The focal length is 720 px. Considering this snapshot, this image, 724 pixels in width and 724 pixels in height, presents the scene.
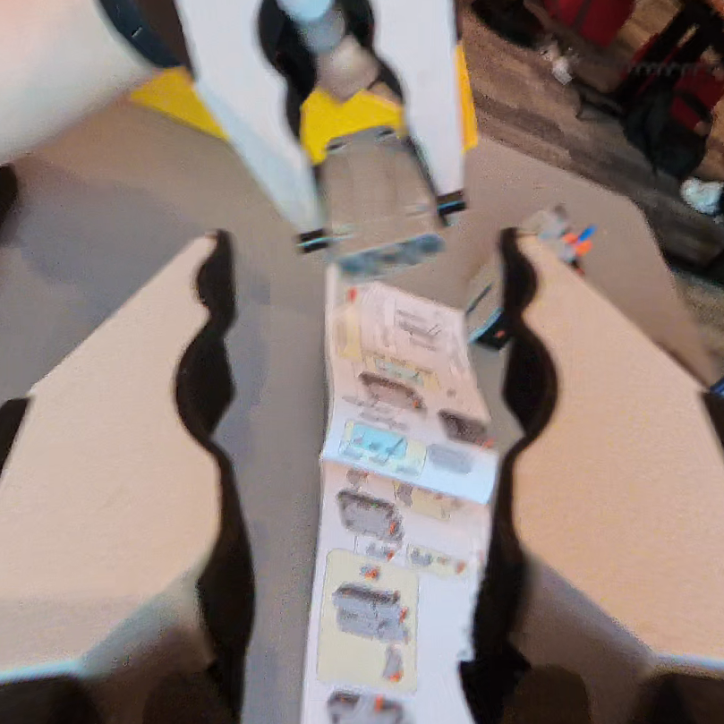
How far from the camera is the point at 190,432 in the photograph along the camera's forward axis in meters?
0.09

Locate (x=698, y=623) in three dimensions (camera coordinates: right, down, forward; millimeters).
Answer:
(31, 23, 67)

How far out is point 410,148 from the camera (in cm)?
18.2

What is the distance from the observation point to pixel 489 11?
311.7 cm

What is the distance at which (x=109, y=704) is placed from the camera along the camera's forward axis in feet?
0.23

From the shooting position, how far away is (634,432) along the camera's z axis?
8.6cm

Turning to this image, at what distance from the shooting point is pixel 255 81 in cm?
18.9

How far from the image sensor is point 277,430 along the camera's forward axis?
0.46 meters

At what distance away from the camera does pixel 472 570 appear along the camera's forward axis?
1.502ft

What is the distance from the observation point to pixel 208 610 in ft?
0.24
